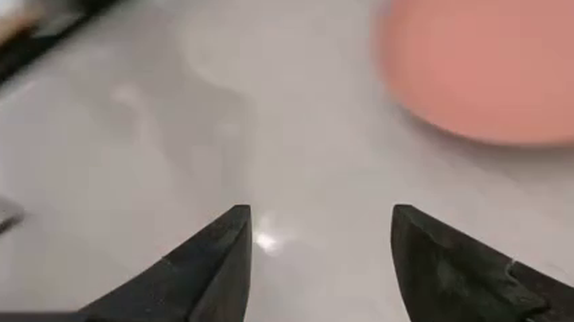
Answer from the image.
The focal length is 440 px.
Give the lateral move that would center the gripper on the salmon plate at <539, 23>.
Right by 0.169 m.
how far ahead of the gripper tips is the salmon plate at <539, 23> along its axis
0.224 m.
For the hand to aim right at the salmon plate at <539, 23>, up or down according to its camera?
Up.
